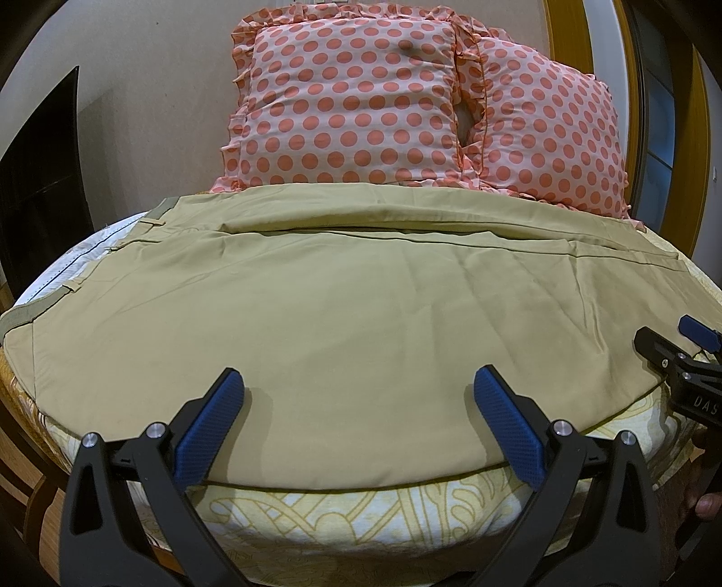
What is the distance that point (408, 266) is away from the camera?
0.648ft

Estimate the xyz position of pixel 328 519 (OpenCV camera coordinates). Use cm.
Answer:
(-1.1, 7.6, 7.1)

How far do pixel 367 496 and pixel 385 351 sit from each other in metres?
0.07

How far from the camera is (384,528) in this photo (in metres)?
0.07

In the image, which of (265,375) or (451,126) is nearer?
(265,375)

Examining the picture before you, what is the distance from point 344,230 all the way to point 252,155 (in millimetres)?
322

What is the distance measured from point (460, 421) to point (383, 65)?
1.796 ft

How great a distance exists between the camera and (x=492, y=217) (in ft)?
0.87

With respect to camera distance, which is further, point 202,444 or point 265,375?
point 265,375

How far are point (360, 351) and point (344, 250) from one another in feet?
0.35

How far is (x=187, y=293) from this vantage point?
173 mm

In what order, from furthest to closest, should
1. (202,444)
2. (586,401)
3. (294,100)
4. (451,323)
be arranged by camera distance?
(294,100) > (451,323) > (586,401) > (202,444)

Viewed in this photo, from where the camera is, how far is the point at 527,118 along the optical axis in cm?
37.1

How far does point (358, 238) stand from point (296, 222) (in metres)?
0.06

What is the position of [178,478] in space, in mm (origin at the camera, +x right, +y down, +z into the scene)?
(-50, 50, 50)

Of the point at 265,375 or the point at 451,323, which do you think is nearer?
the point at 265,375

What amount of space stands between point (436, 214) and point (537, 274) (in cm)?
11.4

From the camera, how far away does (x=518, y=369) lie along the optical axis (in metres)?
0.12

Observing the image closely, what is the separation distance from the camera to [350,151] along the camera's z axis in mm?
422

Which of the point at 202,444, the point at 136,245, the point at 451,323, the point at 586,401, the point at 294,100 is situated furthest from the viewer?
the point at 294,100

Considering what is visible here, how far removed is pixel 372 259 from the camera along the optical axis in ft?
0.68

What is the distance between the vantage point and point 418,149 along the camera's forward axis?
0.42 metres

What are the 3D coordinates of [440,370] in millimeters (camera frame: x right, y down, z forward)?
(38, 35, 123)
